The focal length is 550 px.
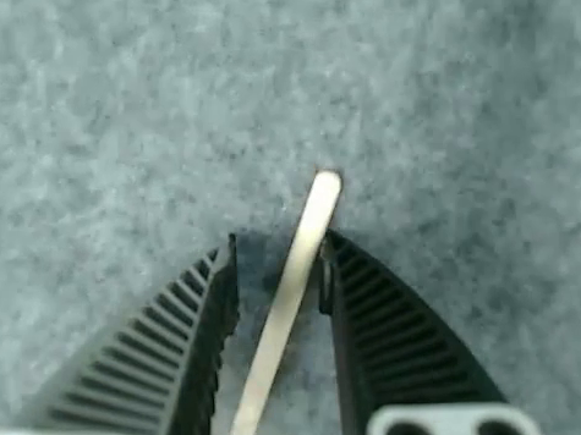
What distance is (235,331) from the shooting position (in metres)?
0.124

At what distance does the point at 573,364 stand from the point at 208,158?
0.316ft

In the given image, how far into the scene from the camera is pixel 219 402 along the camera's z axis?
12.8 centimetres

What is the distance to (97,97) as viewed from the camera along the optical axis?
107 mm

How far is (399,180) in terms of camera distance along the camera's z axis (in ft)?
0.377

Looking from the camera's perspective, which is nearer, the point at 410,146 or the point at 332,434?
the point at 410,146

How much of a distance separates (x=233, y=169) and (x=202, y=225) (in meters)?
0.014

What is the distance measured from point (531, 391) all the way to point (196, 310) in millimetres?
83

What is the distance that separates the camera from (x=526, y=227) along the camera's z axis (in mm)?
120

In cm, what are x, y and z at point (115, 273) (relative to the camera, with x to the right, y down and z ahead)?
(-3.7, 1.2, 11.8)

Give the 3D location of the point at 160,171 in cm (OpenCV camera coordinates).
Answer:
(-2.6, -0.9, 11.2)

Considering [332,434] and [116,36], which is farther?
[332,434]

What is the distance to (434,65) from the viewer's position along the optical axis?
0.355ft

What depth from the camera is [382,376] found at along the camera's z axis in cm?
8.8

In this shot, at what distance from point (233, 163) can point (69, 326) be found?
0.051 metres

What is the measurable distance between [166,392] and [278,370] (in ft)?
0.148

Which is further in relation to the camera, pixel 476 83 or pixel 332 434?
pixel 332 434

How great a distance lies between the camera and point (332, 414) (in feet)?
0.431

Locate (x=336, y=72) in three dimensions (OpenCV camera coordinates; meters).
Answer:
(0.009, -0.029, 0.108)

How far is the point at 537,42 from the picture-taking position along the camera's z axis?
0.353ft

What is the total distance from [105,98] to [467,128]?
0.073 meters
